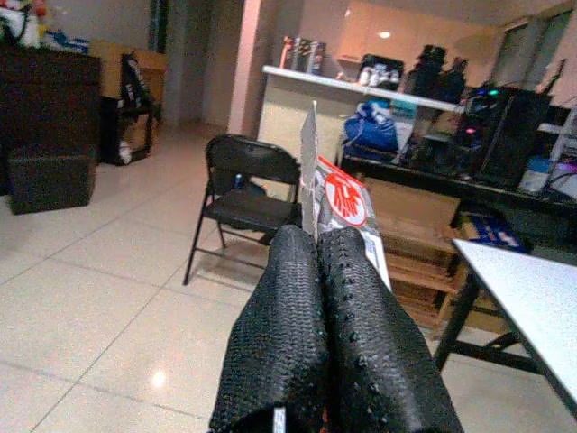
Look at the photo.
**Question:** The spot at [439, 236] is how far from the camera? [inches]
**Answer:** Approximately 58.9 inches

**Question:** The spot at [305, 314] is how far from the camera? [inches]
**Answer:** Approximately 2.4 inches

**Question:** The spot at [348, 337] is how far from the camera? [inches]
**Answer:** Approximately 2.4 inches

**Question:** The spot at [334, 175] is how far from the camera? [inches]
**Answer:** Approximately 6.0 inches

